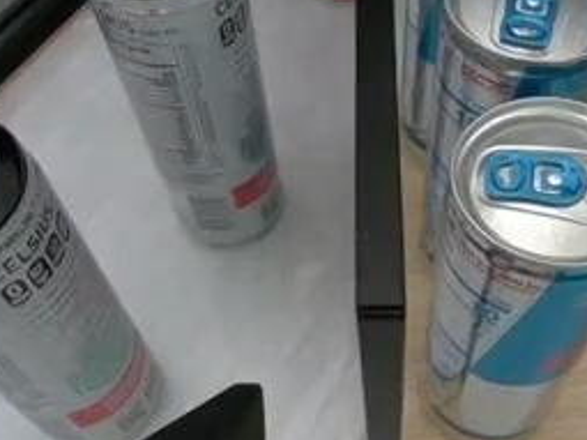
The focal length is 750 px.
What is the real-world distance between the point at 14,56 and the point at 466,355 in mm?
364

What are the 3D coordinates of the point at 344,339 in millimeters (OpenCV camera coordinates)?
(25, 58, 356)

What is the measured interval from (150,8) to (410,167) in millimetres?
134

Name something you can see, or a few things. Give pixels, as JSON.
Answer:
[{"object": "black wire rail", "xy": [376, 208]}]

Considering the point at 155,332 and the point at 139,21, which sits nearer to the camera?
the point at 139,21

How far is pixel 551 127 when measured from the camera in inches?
7.35

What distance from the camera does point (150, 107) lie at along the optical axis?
1.023 feet

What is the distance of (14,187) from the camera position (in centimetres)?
22.1

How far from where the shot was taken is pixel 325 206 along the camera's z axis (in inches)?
15.87

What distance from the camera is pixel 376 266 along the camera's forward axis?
16.9 centimetres

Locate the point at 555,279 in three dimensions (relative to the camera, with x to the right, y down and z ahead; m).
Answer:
(0.063, 0.014, 0.171)

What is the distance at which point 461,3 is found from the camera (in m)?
0.220

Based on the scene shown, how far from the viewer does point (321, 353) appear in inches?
13.91

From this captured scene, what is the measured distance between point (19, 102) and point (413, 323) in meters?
0.286

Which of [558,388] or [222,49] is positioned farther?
[222,49]

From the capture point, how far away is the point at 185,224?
38.4 centimetres

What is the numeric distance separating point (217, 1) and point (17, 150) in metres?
0.091

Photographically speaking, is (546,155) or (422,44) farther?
(422,44)
